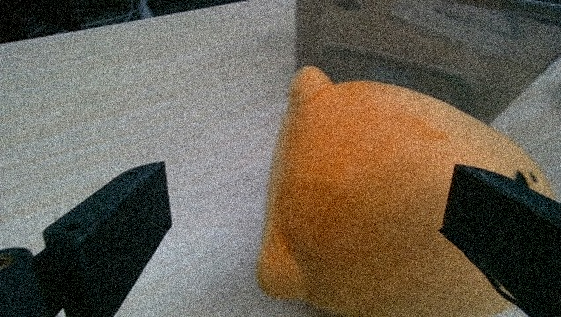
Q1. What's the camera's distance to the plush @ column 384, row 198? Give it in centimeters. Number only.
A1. 11.3

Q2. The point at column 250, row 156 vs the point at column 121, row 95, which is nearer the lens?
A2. point at column 250, row 156

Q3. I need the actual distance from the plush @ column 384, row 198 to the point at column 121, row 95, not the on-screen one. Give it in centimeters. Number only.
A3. 28.8

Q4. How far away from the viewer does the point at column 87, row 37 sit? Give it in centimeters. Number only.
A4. 37.3

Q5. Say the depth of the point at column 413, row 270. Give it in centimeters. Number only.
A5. 11.5

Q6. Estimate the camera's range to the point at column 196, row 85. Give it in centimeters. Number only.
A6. 31.6

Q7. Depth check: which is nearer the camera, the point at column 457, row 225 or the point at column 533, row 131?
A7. point at column 457, row 225

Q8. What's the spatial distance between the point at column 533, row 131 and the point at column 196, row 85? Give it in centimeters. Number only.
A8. 36.1

